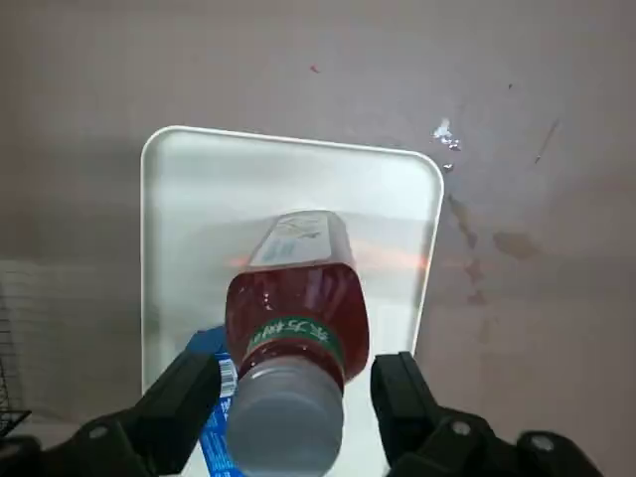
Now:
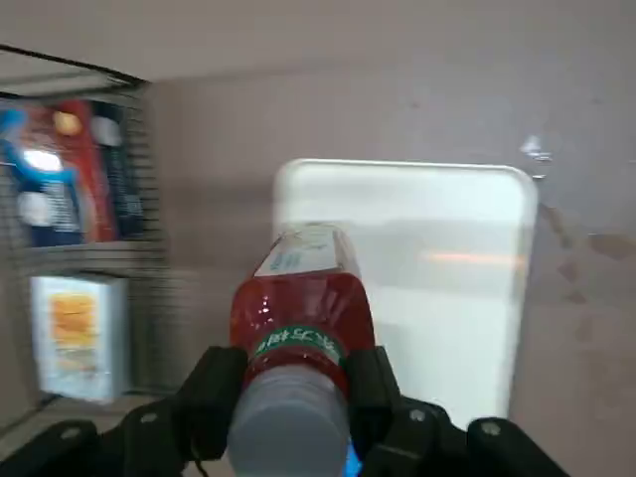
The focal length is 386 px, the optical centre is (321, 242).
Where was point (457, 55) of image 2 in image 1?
[365, 17]
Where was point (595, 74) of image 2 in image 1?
[509, 57]
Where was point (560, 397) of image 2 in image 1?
[459, 400]
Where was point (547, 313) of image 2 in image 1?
[449, 314]
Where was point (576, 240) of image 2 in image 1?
[482, 238]
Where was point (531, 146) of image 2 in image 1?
[441, 131]
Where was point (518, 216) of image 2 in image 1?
[424, 209]
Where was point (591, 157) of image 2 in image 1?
[501, 149]
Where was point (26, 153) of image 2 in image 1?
out of view
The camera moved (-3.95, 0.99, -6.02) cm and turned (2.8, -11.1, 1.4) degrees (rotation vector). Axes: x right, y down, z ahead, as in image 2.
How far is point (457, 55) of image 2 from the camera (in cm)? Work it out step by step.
Match in image 1: (365, 17)
Lens distortion: small
With the camera's turn undone = (365, 17) rotated by (-2.8, 11.1, -1.4) degrees = (436, 31)
Parallax in y = 31 - 55 = -24 px
Pixels from centre = 31 - 242 = -211 px
Depth = (focal length · move down - pixels from centre · move ahead) / parallax = (386 · 0.99 - (-211) · (-6.02)) / (-24) = (382.14 - 1270.22) / (-24) = -888.08 / (-24) = 37.0 cm
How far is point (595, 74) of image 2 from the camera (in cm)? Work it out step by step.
Match in image 1: (509, 57)
Lens distortion: small
With the camera's turn undone = (509, 57) rotated by (-2.8, 11.1, -1.4) degrees = (601, 53)
Parallax in y = 53 - 74 = -21 px
Pixels from centre = 53 - 242 = -189 px
Depth = (focal length · move down - pixels from centre · move ahead) / parallax = (386 · 0.99 - (-189) · (-6.02)) / (-21) = (382.14 - 1137.78) / (-21) = -755.64 / (-21) = 36.0 cm
